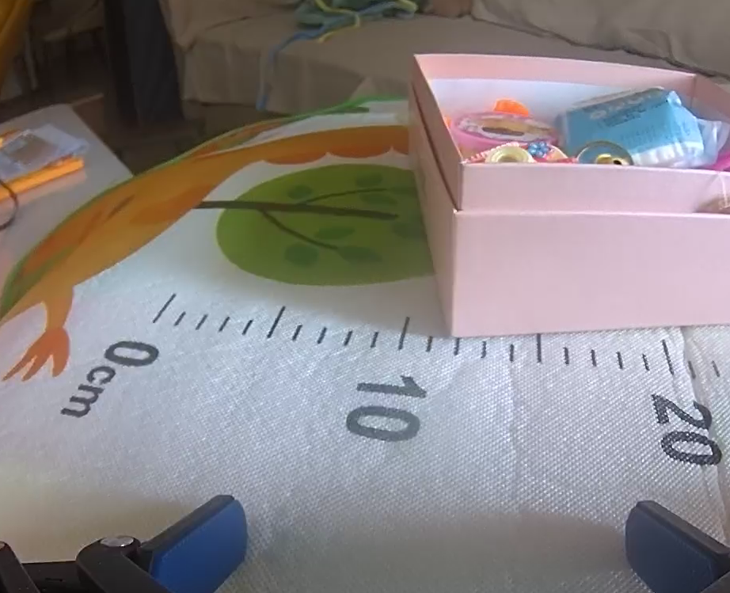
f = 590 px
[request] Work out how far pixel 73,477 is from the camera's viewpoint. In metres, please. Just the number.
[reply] 0.167
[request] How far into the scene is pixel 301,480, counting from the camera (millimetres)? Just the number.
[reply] 166
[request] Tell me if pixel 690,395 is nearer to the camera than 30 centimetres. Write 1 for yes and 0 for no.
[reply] 1
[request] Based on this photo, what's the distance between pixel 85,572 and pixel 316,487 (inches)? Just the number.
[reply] 3.6
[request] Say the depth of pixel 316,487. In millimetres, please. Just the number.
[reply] 164
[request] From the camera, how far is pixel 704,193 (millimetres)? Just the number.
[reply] 185
